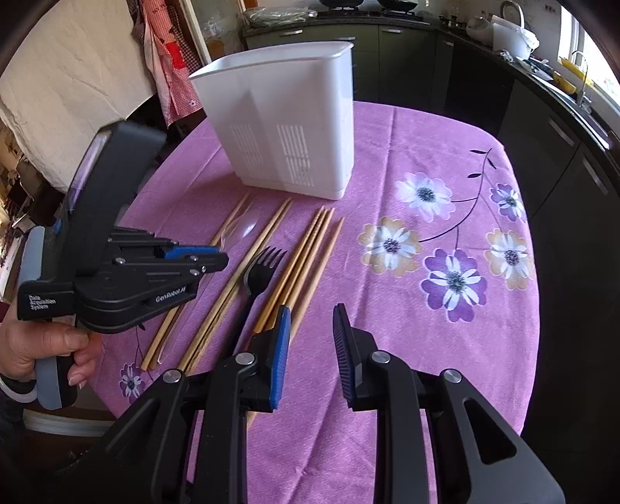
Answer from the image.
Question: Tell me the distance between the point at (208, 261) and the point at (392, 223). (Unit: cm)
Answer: 17.9

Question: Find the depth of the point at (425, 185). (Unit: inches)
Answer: 9.8

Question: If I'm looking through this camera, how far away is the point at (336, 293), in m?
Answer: 0.206

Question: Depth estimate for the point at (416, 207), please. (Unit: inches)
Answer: 9.3

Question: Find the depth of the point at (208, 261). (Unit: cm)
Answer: 18.9

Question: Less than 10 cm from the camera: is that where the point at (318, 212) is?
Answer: nope

